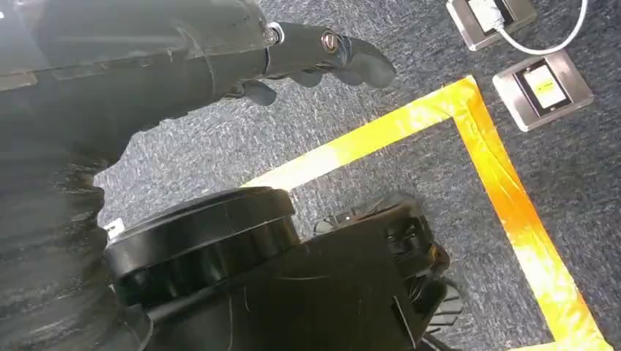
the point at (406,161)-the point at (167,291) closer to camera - the point at (167,291)
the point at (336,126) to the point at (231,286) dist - 561 mm
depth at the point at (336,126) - 671 mm
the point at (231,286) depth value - 137 mm
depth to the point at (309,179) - 700 mm
